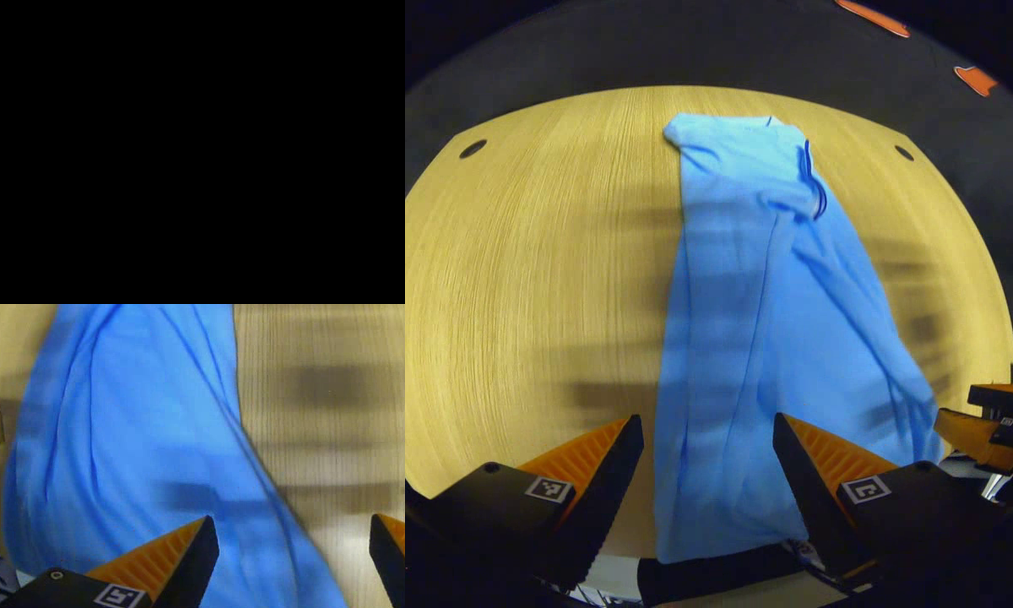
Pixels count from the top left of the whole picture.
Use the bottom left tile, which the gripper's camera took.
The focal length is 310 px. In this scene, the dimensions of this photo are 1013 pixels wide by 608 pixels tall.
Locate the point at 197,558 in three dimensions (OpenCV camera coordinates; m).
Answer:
(-0.005, 0.054, 0.134)

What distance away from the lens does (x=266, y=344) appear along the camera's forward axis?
0.628 ft

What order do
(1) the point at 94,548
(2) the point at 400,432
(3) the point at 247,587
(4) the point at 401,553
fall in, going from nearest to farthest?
(4) the point at 401,553
(2) the point at 400,432
(3) the point at 247,587
(1) the point at 94,548

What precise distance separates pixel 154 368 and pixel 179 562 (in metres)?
0.158

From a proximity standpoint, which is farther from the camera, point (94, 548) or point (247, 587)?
point (94, 548)

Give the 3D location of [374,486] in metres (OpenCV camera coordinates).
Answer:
(0.104, 0.026, 0.164)

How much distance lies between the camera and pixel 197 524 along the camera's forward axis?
154mm

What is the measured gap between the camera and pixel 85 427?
0.232 meters

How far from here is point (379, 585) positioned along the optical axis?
0.160 m

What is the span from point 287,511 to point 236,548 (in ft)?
0.147

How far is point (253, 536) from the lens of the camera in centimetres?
18.5

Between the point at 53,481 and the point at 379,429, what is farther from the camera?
the point at 53,481

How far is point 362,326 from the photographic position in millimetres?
167

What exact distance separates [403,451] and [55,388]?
282 millimetres

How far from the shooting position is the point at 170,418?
208mm

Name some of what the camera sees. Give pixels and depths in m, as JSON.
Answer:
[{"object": "shirt", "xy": [134, 408], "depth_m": 0.218}]

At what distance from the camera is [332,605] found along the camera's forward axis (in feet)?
0.549

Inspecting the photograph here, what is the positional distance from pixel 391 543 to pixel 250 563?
0.321 feet
